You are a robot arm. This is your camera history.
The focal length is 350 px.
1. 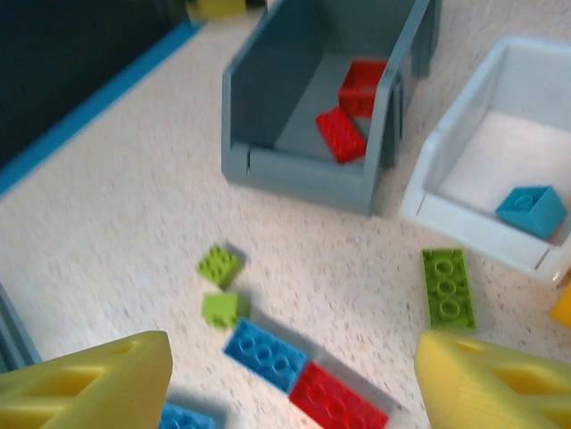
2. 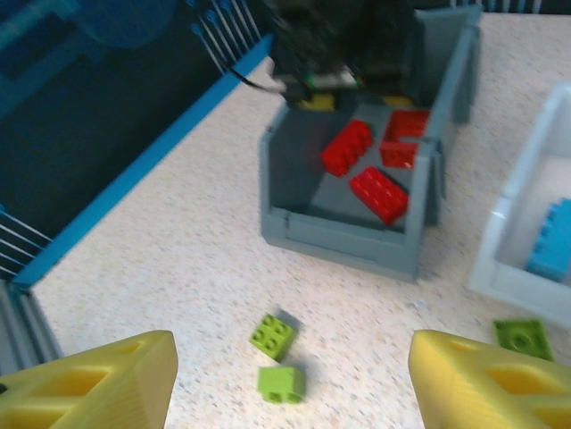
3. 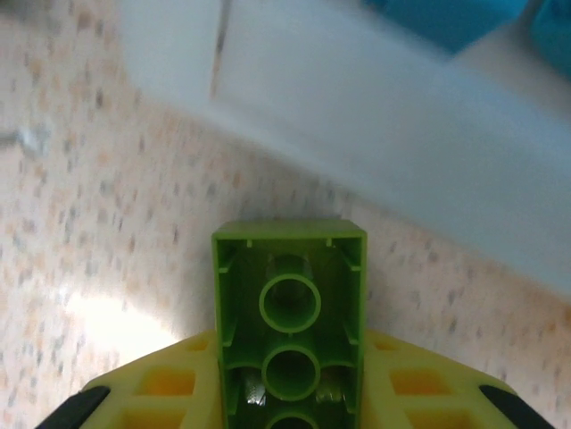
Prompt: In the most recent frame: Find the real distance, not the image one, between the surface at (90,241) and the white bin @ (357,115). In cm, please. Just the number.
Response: 7.9

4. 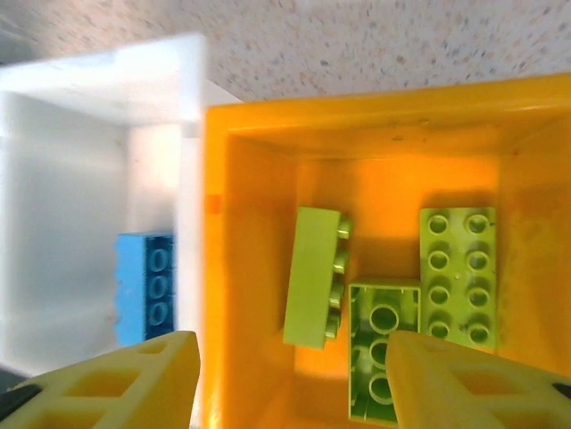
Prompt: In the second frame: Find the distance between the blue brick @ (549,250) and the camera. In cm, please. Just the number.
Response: 25.9

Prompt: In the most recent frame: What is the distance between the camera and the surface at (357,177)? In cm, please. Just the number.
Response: 18.1

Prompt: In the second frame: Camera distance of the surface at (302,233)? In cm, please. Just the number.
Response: 32.8

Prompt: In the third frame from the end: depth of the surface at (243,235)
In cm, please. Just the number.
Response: 42.1

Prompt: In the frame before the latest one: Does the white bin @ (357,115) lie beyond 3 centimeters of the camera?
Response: yes

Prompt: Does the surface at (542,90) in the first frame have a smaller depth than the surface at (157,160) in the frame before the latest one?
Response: no

